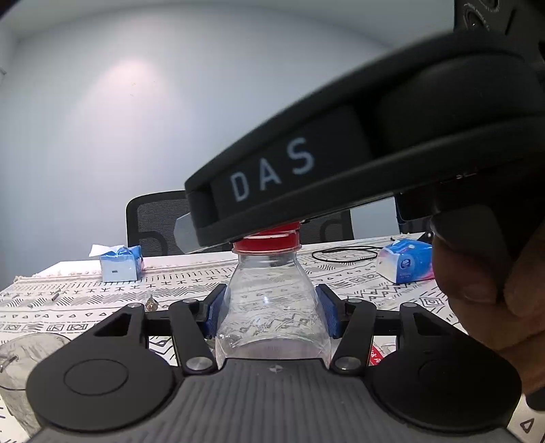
Q1. Is the point at (252,292) more in the foreground than the patterned worktop at pixel (85,300)?
A1. yes

Q2. Give an estimate of the distance between the patterned worktop at pixel (85,300) and the point at (138,46).
A2. 209cm

Q3. Which sits further from the lens, the point at (359,52) or the point at (138,46)?
A3. the point at (359,52)

Q4. The point at (354,56) from the point at (359,52), distance?
A4. 12cm

